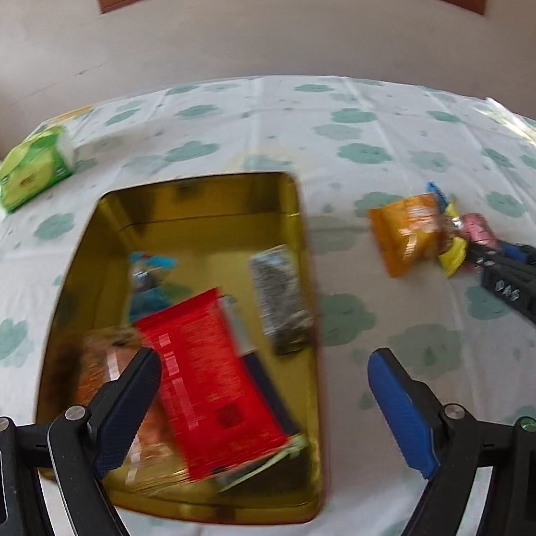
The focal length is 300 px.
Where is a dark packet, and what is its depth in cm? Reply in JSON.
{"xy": [281, 295], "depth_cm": 17.9}
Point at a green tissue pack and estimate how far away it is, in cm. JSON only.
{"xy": [31, 171], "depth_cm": 30.3}
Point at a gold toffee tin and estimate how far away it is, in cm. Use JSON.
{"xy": [190, 185], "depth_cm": 23.3}
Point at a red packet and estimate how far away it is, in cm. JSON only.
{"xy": [209, 377], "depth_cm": 16.0}
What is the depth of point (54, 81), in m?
0.919
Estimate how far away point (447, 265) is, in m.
0.216
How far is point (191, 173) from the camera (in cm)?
31.3
